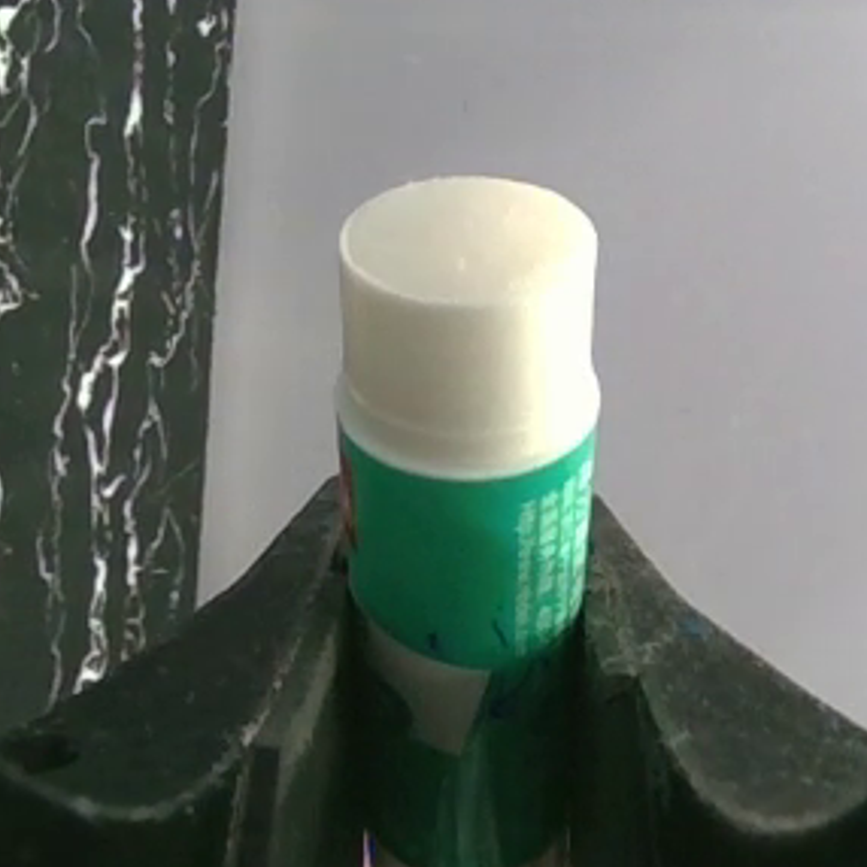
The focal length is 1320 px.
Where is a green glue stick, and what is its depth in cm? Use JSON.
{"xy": [468, 250], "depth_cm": 8.7}
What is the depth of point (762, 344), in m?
0.779
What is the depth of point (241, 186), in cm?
88.0
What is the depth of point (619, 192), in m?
0.811
